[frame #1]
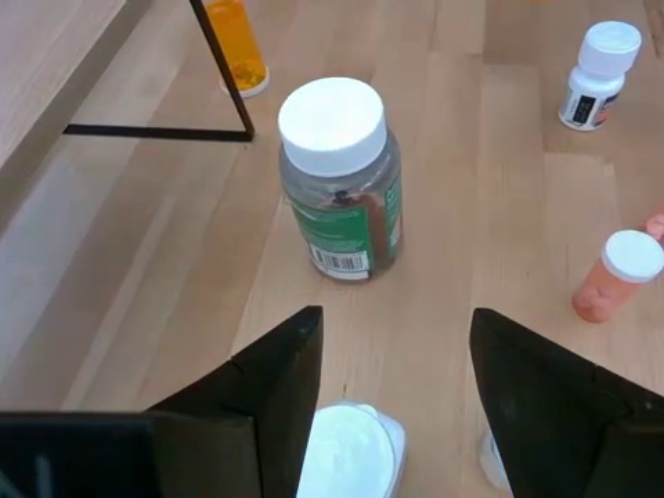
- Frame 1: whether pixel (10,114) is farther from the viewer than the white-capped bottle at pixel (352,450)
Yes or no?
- yes
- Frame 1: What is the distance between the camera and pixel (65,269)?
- 34 centimeters
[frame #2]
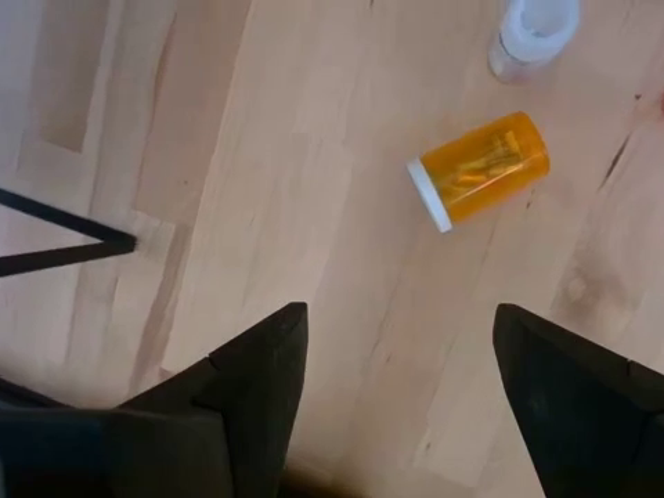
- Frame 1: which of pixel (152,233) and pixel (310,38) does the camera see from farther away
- pixel (310,38)
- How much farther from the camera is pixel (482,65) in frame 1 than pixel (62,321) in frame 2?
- 7 centimeters
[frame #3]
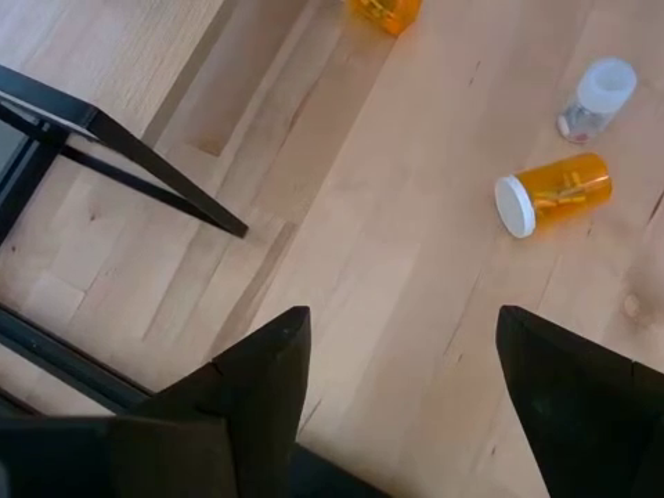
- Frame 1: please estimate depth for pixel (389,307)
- 29 centimeters
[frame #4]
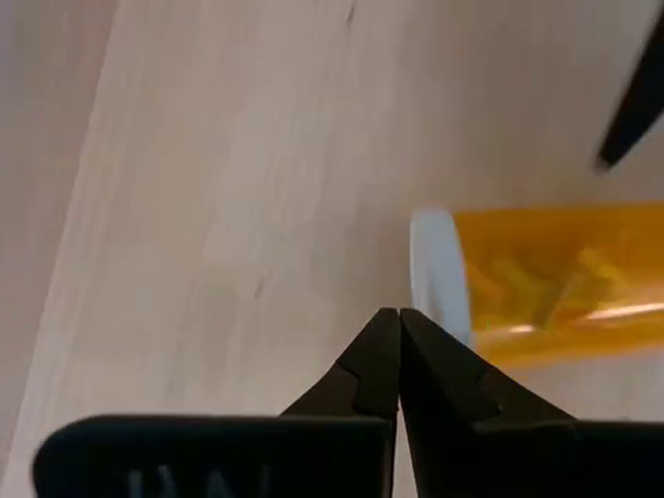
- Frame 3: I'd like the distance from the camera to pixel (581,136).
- 32 centimeters
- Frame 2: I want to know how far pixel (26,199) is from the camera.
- 33 centimeters
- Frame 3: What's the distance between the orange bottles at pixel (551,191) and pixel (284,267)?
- 20 centimeters
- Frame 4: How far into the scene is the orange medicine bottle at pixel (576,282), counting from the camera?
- 10 centimeters
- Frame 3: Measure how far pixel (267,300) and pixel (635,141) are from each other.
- 31 centimeters
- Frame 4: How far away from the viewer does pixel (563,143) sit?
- 13 centimeters
